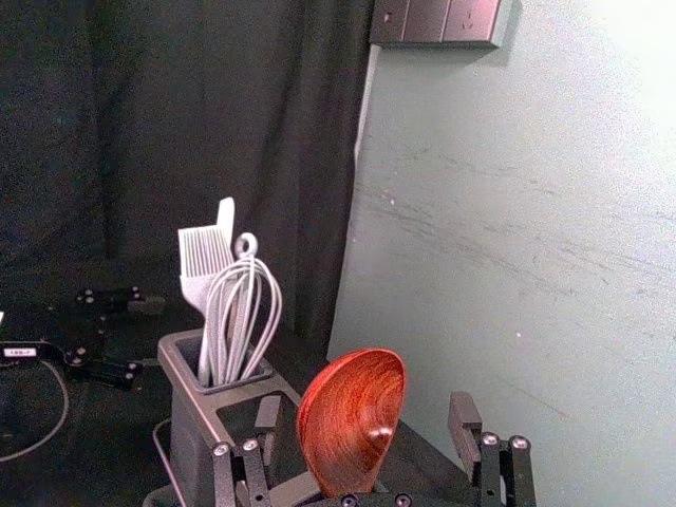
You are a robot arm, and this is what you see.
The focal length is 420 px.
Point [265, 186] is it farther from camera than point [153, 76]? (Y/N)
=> Y
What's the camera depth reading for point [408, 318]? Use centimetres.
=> about 86.6cm
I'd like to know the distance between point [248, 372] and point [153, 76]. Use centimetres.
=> about 64.6cm
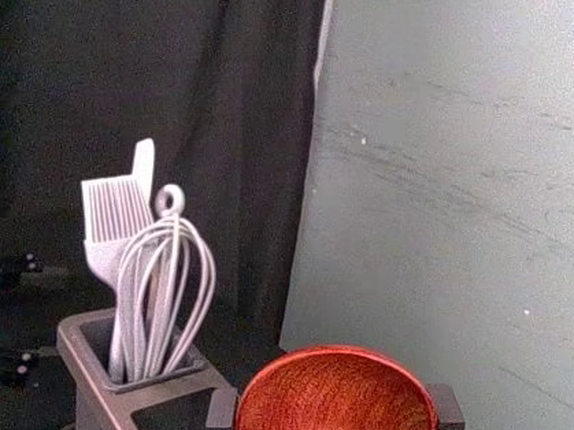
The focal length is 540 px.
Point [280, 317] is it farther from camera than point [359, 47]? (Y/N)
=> Y
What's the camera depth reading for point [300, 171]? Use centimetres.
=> about 93.7cm
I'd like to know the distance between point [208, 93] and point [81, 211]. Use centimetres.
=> about 27.8cm
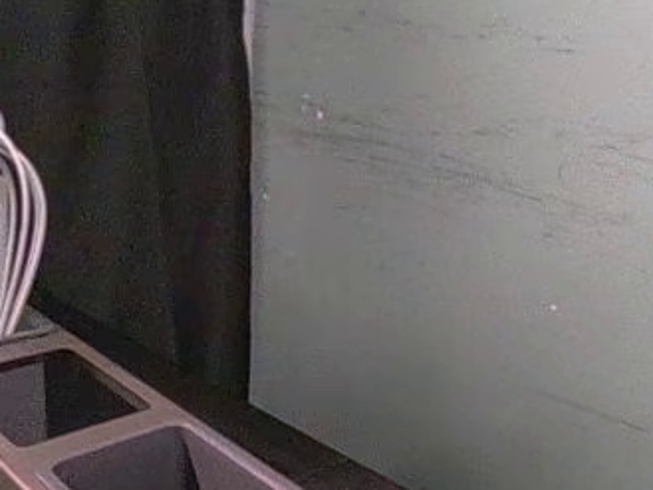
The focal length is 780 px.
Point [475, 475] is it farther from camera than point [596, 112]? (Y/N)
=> Y
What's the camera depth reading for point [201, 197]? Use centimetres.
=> about 98.3cm
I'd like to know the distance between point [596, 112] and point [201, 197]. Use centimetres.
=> about 49.6cm
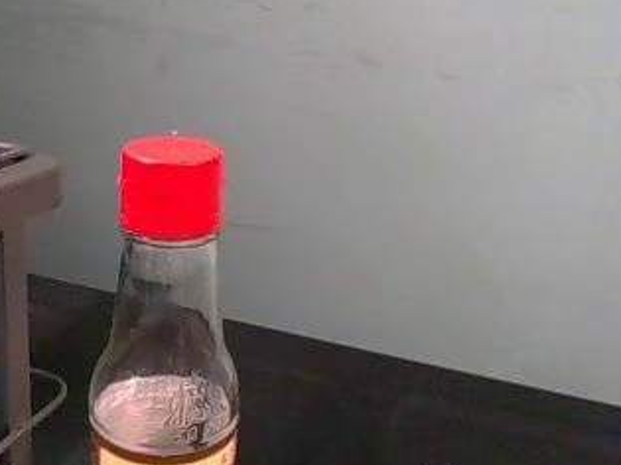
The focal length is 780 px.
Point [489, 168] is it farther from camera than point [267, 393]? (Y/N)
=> Y
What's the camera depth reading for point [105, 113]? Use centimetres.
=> about 81.4cm
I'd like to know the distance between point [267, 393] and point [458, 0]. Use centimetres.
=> about 42.8cm
